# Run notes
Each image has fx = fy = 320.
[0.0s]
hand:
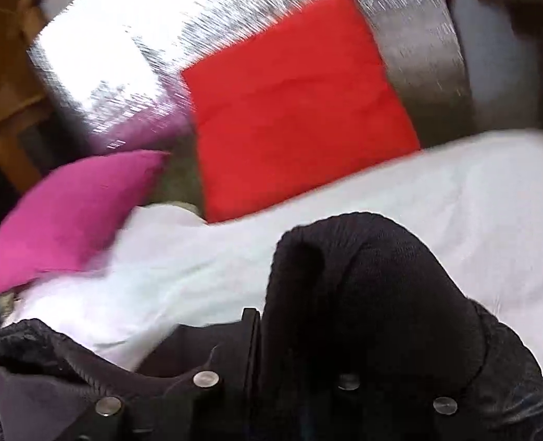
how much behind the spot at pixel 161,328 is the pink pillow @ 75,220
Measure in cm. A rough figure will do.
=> 6
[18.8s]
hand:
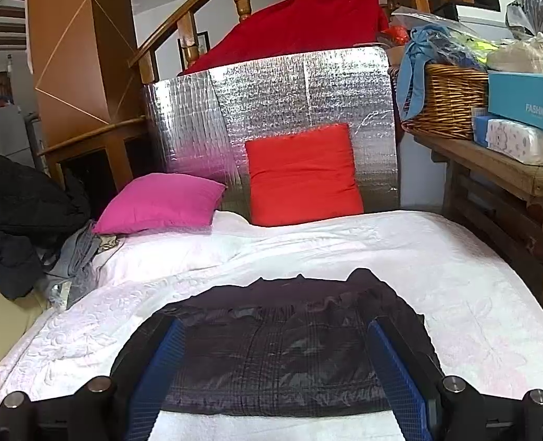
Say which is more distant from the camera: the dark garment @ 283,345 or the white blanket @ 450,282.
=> white blanket
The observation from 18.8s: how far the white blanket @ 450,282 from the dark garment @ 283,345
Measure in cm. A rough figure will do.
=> 41
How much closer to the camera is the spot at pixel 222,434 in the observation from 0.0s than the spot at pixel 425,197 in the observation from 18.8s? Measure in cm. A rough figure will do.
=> 120
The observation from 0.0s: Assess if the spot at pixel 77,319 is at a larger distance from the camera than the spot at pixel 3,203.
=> No.
